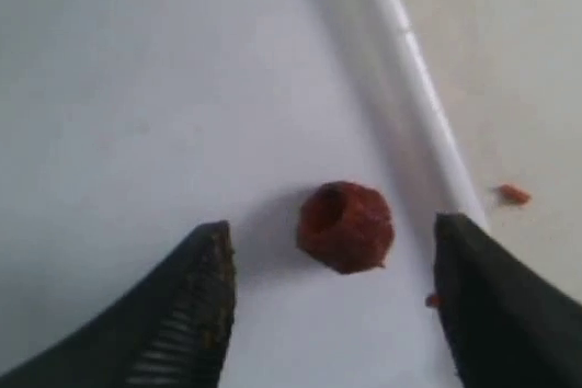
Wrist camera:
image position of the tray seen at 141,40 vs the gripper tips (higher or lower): higher
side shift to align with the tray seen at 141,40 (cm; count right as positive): -5.2
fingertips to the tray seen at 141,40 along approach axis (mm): 46
